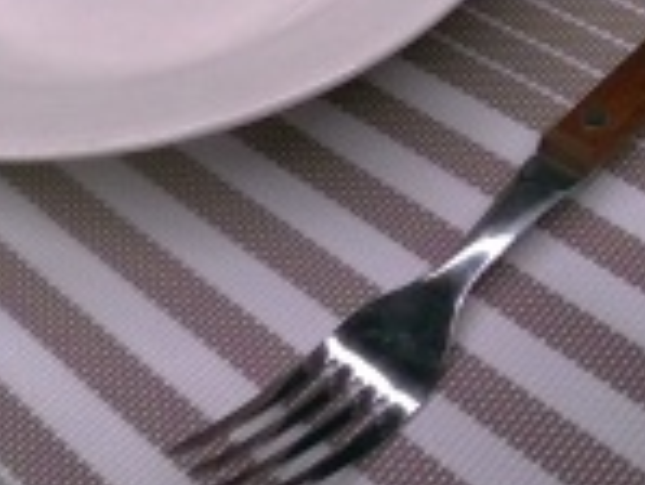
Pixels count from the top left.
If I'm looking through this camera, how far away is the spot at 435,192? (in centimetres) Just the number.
21.4

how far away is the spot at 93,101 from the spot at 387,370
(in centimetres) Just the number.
8.3

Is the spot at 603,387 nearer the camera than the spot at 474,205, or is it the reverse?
spot at 603,387

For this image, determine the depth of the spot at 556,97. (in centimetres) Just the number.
22.9

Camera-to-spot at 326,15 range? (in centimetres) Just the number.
21.0

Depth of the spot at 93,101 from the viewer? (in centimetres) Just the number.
19.8

